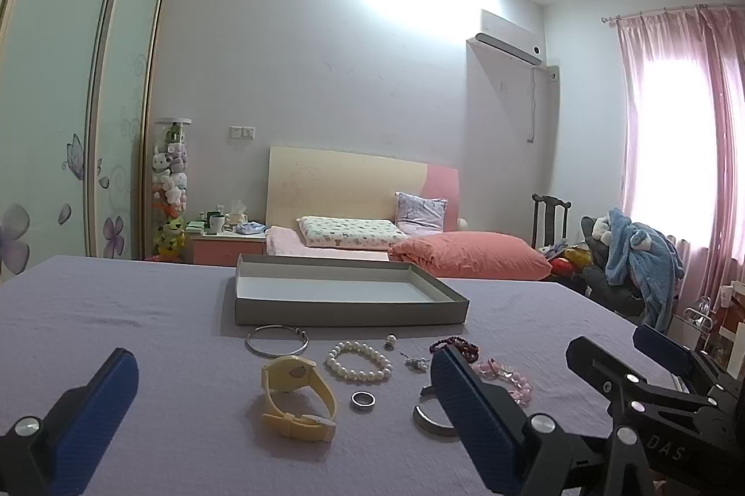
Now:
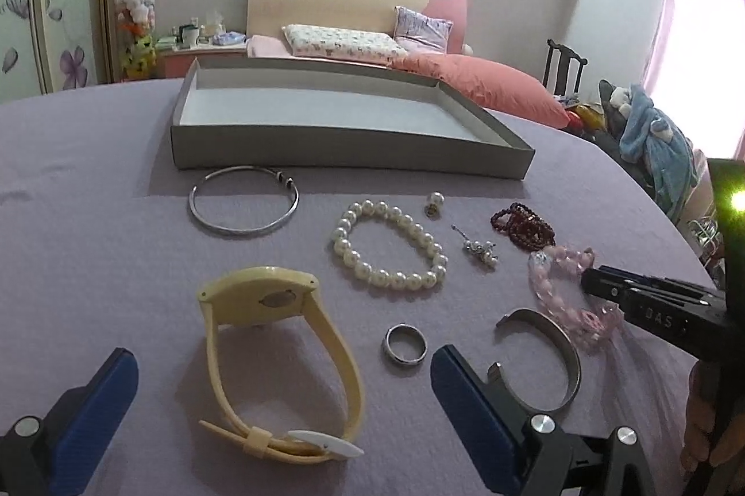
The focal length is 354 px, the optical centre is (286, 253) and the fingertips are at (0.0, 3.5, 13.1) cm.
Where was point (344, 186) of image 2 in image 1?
[337, 335]
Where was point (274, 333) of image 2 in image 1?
[294, 395]
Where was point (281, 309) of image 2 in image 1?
[299, 380]
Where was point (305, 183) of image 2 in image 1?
[313, 334]
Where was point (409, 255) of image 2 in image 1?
[370, 367]
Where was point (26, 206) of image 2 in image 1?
[138, 330]
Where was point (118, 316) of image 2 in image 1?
[212, 384]
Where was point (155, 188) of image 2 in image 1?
[225, 332]
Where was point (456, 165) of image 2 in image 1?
[413, 320]
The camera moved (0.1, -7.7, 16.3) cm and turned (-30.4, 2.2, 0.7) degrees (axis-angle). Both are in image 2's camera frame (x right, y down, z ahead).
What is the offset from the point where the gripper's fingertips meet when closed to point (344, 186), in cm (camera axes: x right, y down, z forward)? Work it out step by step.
In image 1: (337, 335)
Lens distortion: too large to triangulate
Estimated depth ≈ 24.4 cm
Right of the camera ≈ 4.1 cm
Down from the camera ≈ -4.8 cm
From the fingertips = (right, down, depth) − fingertips = (4.1, -4.8, 24.4) − (0.0, 3.5, 13.1) = (4.1, -8.3, 11.3) cm
Between the fingers? no
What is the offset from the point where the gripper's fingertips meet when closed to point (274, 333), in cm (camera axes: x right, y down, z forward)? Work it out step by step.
In image 1: (294, 395)
Lens distortion: too large to triangulate
Estimated depth ≈ 15.5 cm
Right of the camera = (x − centre x) × depth ÷ focal length = (274 − 286) × 15.5 ÷ 354 = -0.5 cm
Down from the camera = (y − centre y) × depth ÷ focal length = (333 − 253) × 15.5 ÷ 354 = 3.5 cm
From the fingertips = (right, down, depth) − fingertips = (-0.5, 3.5, 15.5) − (0.0, 3.5, 13.1) = (-0.5, 0.0, 2.4) cm
Between the fingers? no
